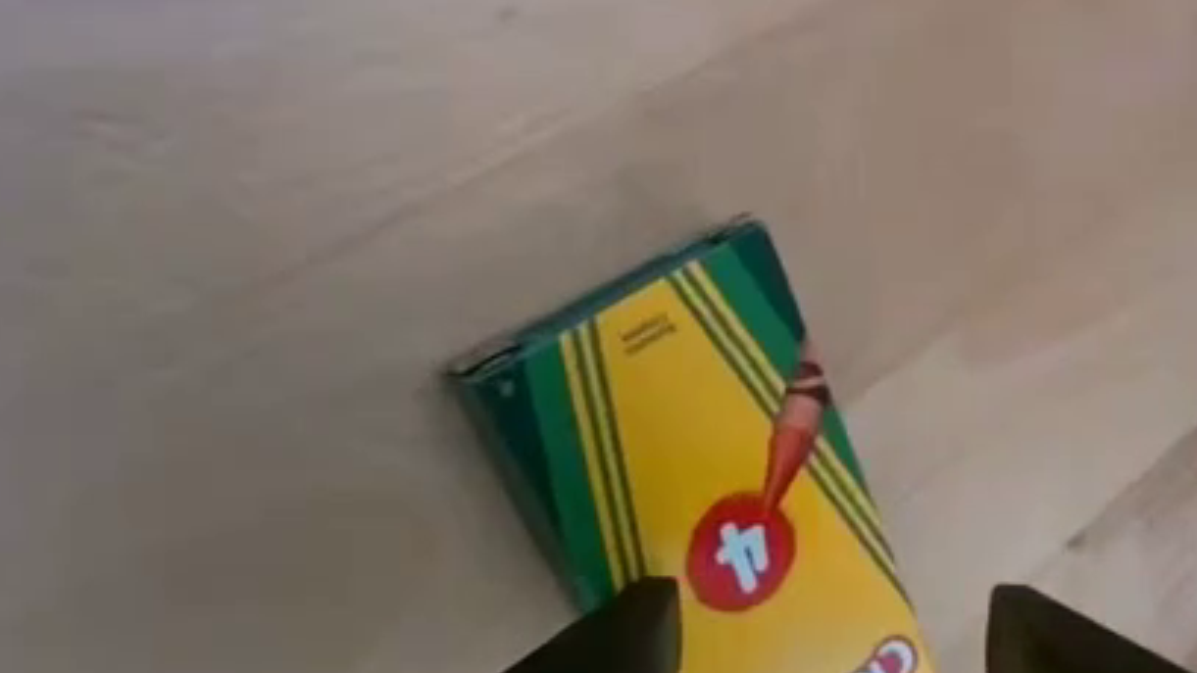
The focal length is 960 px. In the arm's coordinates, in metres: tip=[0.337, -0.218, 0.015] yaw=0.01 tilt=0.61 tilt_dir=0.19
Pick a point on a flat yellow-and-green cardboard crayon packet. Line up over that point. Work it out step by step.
Flat yellow-and-green cardboard crayon packet: at (730, 580)
Going straight down, the gripper lands at: (760, 588)
Error right in the image ≈ -0.004 m
Error up in the image ≈ 0.002 m
Image right, in the arm's axes = (cos(yaw), sin(yaw)) = (cos(0.01), sin(0.01)) = (1.000, 0.010)
Image up, in the arm's axes = (-sin(yaw), cos(yaw)) = (-0.010, 1.000)
Move = error right × image right + error up × image up = -0.004 × (1.000, 0.010) + 0.002 × (-0.010, 1.000) = (-0.004, 0.002) m
New position = tip + move = (0.337, -0.218) + (-0.004, 0.002) = (0.333, -0.216) m
Length of the move = √((-0.004)² + 0.002²) = 0.004 m
Lined up already (within 0.02 m)? 0.004 < 0.02, so yes
